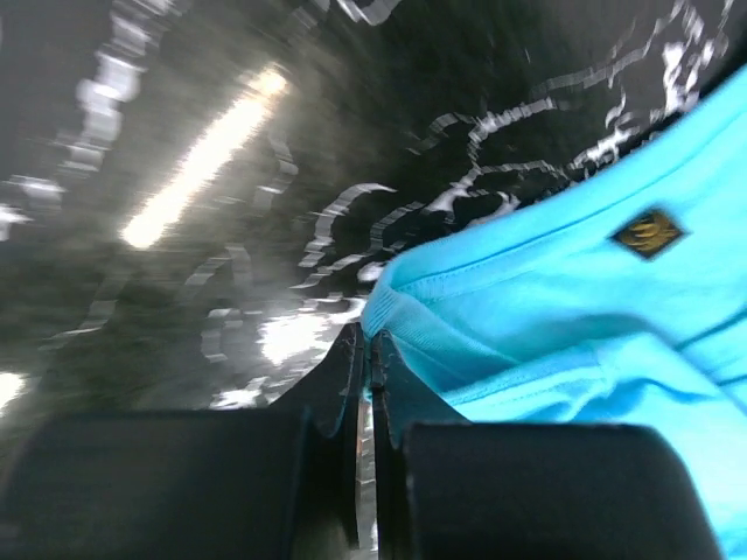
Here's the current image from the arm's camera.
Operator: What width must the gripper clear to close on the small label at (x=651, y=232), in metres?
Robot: 0.015 metres
